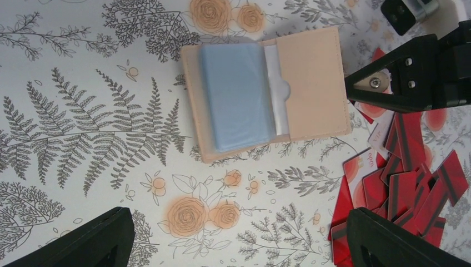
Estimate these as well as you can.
| forward distance from the jaw tips along the gripper's axis to the tan card holder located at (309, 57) | 15.9 cm. |
| end effector centering move for the tan card holder | Right by 6.3 cm, up by 4.1 cm. |
